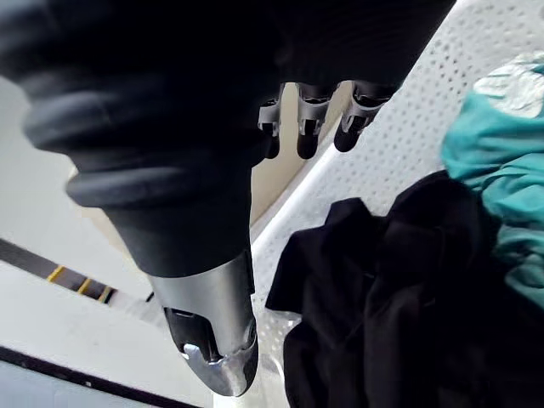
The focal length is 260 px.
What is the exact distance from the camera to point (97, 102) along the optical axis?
0.043 meters

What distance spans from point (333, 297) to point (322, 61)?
0.172 metres

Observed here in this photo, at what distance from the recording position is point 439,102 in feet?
0.800

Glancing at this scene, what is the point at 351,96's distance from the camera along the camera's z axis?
127 mm

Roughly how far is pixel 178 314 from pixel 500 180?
217mm

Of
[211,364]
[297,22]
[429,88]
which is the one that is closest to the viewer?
[297,22]

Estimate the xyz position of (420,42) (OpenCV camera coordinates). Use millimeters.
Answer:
(42, -46, 70)

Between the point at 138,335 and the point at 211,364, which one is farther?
the point at 138,335

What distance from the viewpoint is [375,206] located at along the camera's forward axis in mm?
248

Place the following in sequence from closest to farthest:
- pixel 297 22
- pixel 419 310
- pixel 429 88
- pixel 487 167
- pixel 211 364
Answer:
pixel 297 22
pixel 211 364
pixel 419 310
pixel 487 167
pixel 429 88

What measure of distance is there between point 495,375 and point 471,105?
0.662 feet

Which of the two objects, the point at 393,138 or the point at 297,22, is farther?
the point at 393,138

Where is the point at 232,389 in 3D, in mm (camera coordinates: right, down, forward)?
(-12, 63, 92)

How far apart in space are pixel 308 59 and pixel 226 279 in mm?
60

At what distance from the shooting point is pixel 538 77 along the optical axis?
16.9 cm

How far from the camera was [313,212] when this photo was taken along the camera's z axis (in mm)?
241

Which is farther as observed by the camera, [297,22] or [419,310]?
[419,310]

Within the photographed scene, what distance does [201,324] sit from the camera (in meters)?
0.071

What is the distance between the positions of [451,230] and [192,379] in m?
0.302

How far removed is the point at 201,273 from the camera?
0.064m

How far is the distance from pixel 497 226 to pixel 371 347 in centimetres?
12.0

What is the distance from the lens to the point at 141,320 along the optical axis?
32.5cm

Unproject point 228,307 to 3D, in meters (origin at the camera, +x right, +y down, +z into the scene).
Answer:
(-0.010, 0.026, 0.072)
